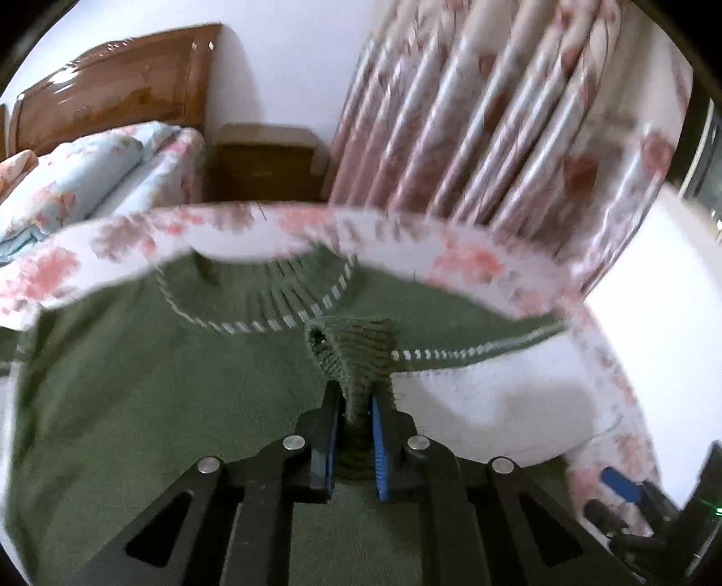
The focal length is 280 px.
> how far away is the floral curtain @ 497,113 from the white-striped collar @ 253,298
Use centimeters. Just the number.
58
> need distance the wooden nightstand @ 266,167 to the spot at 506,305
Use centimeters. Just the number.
122
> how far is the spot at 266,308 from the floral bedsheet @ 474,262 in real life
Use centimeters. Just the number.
26
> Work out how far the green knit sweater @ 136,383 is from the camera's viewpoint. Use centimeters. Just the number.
12
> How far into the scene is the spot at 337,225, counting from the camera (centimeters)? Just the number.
29
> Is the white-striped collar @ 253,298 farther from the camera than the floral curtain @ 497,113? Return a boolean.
false
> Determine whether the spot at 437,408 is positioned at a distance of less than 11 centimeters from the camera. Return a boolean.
false
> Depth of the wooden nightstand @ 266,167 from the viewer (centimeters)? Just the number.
112
